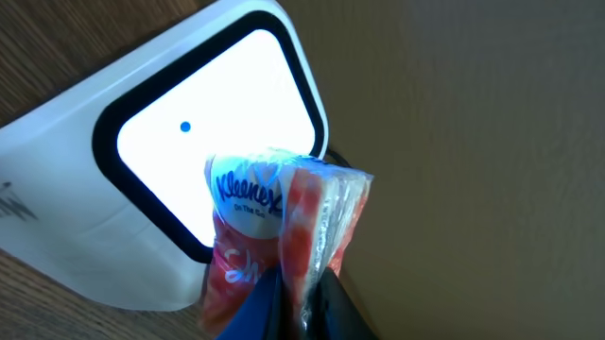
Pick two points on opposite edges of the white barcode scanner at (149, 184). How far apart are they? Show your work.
Real size ≈ 13.3 cm
Edge pixels: (22, 259), (316, 86)
Size in pixels = sqrt((316 - 22)^2 + (259 - 86)^2) = 341 px
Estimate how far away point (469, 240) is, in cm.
27.8
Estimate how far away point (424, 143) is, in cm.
22.0
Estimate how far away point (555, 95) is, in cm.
16.6
